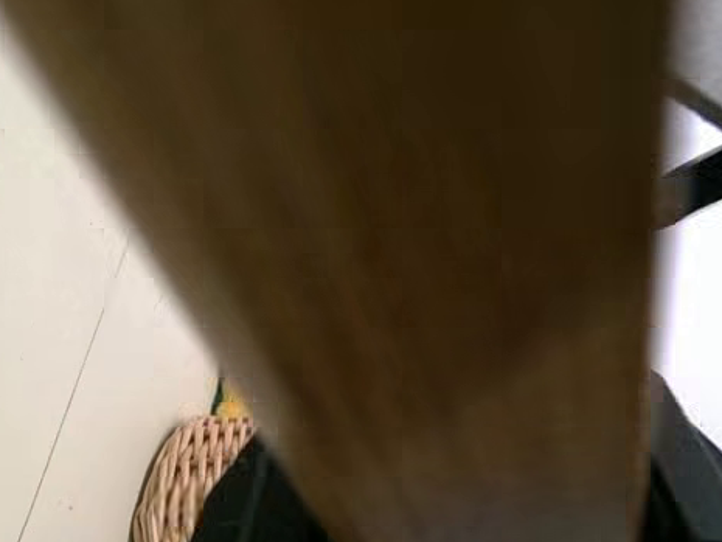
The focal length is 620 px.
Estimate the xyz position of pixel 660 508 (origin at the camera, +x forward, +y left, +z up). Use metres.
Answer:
(0.060, -0.031, -0.024)

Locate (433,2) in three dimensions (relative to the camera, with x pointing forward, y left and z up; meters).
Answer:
(0.037, -0.004, 0.016)

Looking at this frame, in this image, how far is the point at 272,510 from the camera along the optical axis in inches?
2.53

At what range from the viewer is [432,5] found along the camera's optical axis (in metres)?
0.037

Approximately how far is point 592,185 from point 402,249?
14 mm

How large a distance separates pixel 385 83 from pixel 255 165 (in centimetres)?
1.0

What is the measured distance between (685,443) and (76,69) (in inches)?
2.66

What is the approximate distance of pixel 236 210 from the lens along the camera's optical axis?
43mm

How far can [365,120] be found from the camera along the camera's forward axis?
4.0 centimetres

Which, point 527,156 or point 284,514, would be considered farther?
point 284,514

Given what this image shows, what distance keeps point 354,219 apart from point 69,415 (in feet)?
0.847

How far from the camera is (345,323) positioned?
0.155ft

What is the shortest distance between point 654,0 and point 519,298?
0.021m

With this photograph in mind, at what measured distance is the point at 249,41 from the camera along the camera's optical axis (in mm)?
38

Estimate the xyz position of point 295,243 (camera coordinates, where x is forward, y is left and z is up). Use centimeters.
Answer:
(4.4, 0.5, 0.2)

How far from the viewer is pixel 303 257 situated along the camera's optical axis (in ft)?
0.147

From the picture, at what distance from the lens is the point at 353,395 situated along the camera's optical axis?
51 mm

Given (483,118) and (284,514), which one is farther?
(284,514)

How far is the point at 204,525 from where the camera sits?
6.5 centimetres

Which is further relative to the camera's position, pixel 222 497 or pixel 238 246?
pixel 222 497
